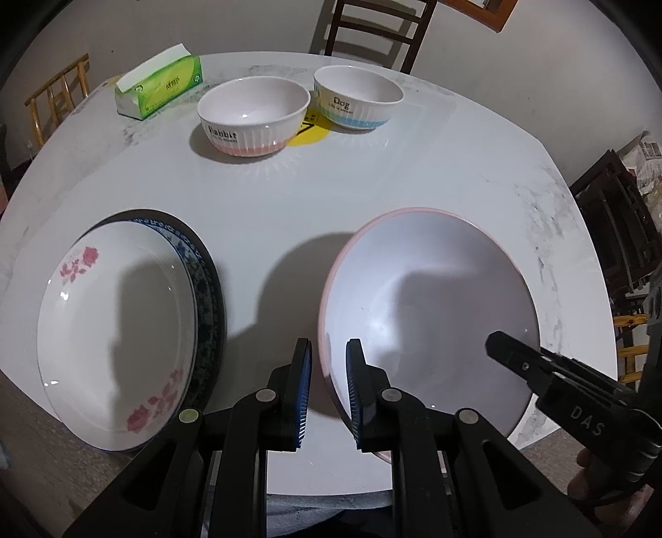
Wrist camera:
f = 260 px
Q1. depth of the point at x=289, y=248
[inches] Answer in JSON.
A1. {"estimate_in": 8.2}

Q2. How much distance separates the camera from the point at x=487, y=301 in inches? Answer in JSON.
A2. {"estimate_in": 6.5}

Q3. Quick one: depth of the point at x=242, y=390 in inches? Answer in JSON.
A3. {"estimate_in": 6.4}

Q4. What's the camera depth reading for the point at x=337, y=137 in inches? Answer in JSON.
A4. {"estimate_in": 10.8}

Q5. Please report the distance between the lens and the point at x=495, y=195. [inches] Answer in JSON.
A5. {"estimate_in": 11.7}

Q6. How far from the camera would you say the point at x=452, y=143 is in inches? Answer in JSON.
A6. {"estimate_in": 12.8}

